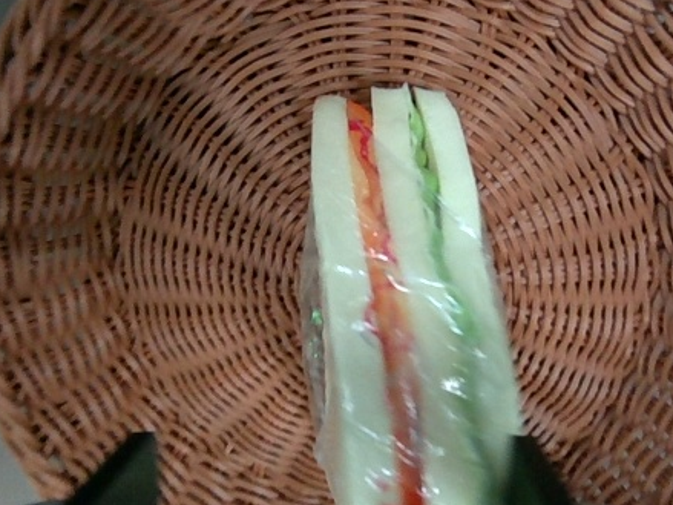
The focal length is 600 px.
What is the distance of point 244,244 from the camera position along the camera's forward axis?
24.5cm

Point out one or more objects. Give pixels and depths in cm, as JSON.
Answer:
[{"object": "basket", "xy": [94, 255], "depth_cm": 25.1}, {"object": "sandwich", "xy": [405, 379], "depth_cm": 15.1}]

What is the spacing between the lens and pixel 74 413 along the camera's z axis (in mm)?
246

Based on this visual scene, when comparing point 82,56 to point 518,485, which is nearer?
point 518,485

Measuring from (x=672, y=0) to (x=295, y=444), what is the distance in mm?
220

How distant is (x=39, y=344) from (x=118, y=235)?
51mm

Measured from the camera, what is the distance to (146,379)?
26.7 centimetres

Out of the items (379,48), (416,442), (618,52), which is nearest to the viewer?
(416,442)

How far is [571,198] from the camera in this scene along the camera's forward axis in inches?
8.55

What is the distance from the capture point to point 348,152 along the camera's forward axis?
178 millimetres

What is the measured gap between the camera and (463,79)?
217 millimetres

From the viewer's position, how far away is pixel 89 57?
209 millimetres

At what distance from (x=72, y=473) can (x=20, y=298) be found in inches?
2.79

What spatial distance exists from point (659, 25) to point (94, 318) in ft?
0.770

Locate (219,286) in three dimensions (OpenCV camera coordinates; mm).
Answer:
(-48, 14, 251)

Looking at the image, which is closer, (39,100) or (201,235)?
(39,100)

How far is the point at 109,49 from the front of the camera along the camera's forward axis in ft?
0.691

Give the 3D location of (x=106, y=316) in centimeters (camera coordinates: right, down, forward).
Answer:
(-9.6, 2.7, 26.0)
